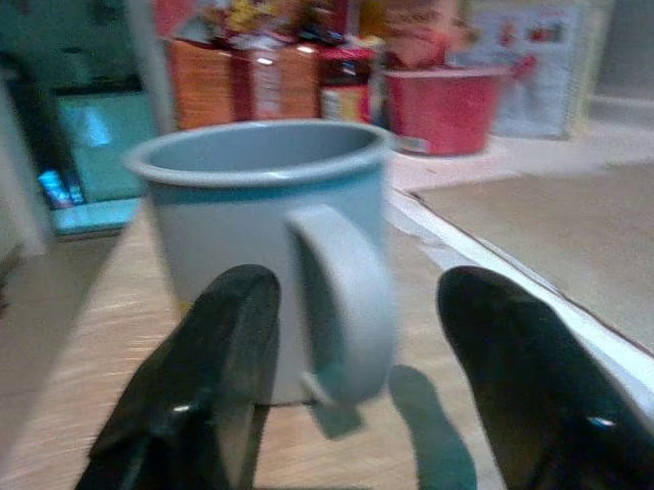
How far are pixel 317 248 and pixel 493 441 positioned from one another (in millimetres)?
54

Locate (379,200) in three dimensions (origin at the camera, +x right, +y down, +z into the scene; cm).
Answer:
(1.5, -1.3, 12.6)

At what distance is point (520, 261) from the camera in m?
0.223

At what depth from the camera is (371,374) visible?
9.1 cm

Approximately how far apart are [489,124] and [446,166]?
0.252 ft

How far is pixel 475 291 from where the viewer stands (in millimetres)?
92

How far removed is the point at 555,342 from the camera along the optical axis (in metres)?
0.067

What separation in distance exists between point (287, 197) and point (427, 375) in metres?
0.089

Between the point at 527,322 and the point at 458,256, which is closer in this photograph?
the point at 527,322

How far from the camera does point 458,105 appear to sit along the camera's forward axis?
398mm

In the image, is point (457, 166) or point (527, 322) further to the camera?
point (457, 166)

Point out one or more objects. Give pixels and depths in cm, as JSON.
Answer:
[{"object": "handle", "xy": [341, 301], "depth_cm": 8.9}]

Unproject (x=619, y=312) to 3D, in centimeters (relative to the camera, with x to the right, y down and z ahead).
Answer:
(12.5, 2.9, 17.9)

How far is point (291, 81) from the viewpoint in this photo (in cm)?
45.8

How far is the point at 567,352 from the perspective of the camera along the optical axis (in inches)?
2.55

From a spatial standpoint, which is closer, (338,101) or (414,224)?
(414,224)

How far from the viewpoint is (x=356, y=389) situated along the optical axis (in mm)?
94

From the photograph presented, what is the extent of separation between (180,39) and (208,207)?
0.423 meters
